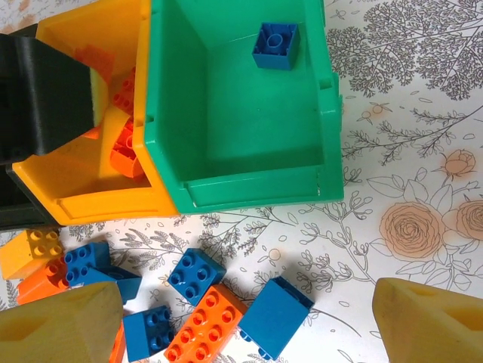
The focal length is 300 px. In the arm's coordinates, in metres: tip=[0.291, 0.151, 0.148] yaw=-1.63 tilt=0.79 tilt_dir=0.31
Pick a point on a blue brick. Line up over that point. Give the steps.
Blue brick: pixel (279, 310)
Spot straight below the gripper: (308, 279)
Gap right in the image: about -0.015 m
Gap up in the image: about -0.019 m
Image right, in the arm's axes = (cos(yaw), sin(yaw)) = (cos(-1.63), sin(-1.63)) = (-0.059, -0.998)
Image up, in the arm's axes = (-sin(yaw), cos(yaw)) = (0.998, -0.059)
Move = gap right * image right + gap up * image up = -0.015 * (-0.059, -0.998) + (-0.019) * (0.998, -0.059) = (-0.018, 0.016) m
New position = tip + move = (0.291, 0.151) + (-0.018, 0.016) = (0.273, 0.167) m
Length of the move = sqrt((-0.018)^2 + 0.016^2) = 0.024 m
Lined up already (within 0.02 m)? 0.024 >= 0.02, so no
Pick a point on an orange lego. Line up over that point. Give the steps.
Orange lego: pixel (204, 336)
Spot straight below the gripper: (308, 279)
Gap right in the image: about -0.074 m
Gap up in the image: about -0.038 m
Image right, in the arm's axes = (cos(yaw), sin(yaw)) = (cos(-1.63), sin(-1.63)) = (-0.059, -0.998)
Image up, in the arm's axes = (-sin(yaw), cos(yaw)) = (0.998, -0.059)
Move = gap right * image right + gap up * image up = -0.074 * (-0.059, -0.998) + (-0.038) * (0.998, -0.059) = (-0.034, 0.076) m
New position = tip + move = (0.291, 0.151) + (-0.034, 0.076) = (0.257, 0.227) m
Length of the move = sqrt((-0.034)^2 + 0.076^2) = 0.083 m
Lined up already (within 0.02 m)? 0.083 >= 0.02, so no
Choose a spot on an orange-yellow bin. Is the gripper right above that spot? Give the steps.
Orange-yellow bin: pixel (74, 181)
Spot straight below the gripper: (308, 279)
Gap right in the image: about -0.199 m
Gap up in the image: about 0.085 m
Image right, in the arm's axes = (cos(yaw), sin(yaw)) = (cos(-1.63), sin(-1.63)) = (-0.059, -0.998)
Image up, in the arm's axes = (-sin(yaw), cos(yaw)) = (0.998, -0.059)
Move = gap right * image right + gap up * image up = -0.199 * (-0.059, -0.998) + 0.085 * (0.998, -0.059) = (0.097, 0.194) m
New position = tip + move = (0.291, 0.151) + (0.097, 0.194) = (0.388, 0.345) m
Length of the move = sqrt(0.097^2 + 0.194^2) = 0.217 m
Lined up (within 0.02 m)? 0.217 >= 0.02, so no
